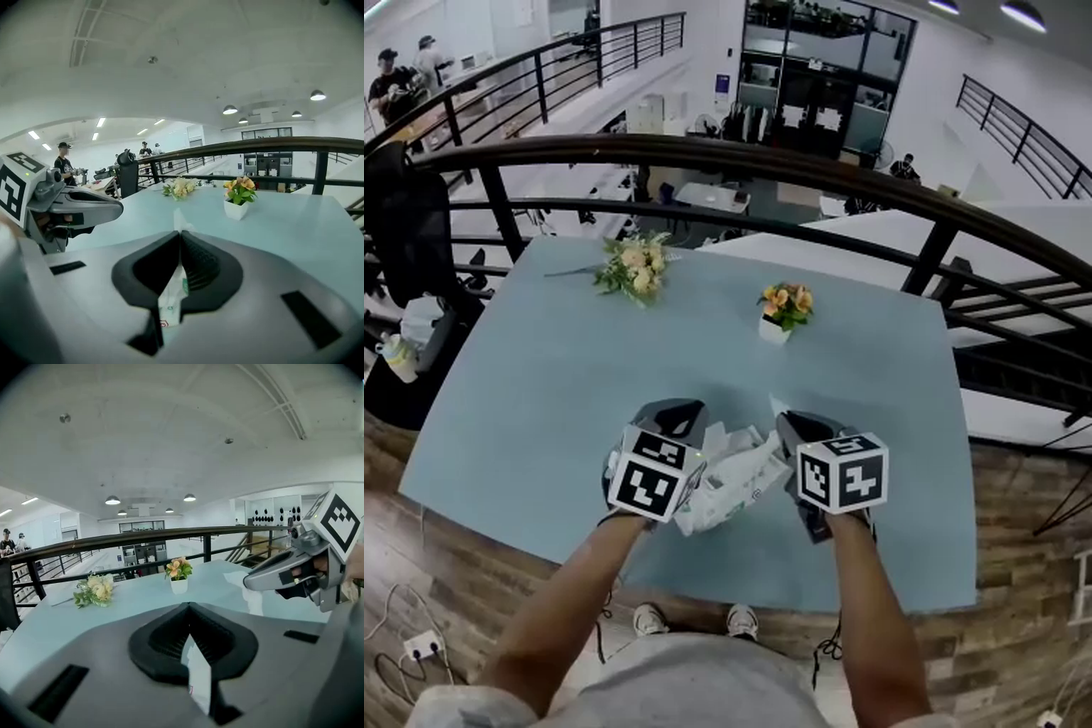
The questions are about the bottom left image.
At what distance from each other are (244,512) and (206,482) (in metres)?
2.131

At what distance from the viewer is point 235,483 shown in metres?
3.373

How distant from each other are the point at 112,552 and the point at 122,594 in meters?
6.885

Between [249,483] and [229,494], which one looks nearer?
[249,483]

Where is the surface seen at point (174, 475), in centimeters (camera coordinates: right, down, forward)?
(-31.4, -280.2, 380.7)

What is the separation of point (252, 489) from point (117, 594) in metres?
4.474

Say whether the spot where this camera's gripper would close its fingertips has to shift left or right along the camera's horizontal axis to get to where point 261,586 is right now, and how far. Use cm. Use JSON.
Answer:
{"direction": "right", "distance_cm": 10.2}

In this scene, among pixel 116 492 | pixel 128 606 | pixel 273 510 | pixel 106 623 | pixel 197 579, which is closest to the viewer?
pixel 106 623

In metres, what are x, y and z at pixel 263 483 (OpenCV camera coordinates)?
(2.610, -2.047, 2.626)

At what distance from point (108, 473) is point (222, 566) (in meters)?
4.430

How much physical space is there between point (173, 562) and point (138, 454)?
3686 millimetres

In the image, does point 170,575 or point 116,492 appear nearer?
point 170,575

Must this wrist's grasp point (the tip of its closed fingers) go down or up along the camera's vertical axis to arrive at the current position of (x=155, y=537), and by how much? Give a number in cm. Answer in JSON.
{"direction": "up", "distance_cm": 10.9}

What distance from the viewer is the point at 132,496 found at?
4.833 meters

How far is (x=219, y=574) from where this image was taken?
57.0cm

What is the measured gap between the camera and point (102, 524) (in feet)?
18.020

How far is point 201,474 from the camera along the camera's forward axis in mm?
3837

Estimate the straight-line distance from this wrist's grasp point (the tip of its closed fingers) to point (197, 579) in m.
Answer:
0.444

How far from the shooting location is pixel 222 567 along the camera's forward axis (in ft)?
2.150

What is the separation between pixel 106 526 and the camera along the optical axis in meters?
5.614

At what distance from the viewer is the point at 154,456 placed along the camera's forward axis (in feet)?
9.015

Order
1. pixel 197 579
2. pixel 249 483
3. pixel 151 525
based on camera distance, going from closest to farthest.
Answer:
pixel 197 579 < pixel 249 483 < pixel 151 525

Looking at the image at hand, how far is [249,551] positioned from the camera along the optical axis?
11.578 feet

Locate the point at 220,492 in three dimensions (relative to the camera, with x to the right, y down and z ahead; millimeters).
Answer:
(1658, -2381, 4286)

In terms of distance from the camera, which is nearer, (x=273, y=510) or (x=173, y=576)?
(x=173, y=576)

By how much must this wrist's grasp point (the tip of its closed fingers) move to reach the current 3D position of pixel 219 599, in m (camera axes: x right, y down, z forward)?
(0.121, 0.140, 0.242)

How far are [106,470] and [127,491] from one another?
1649 mm
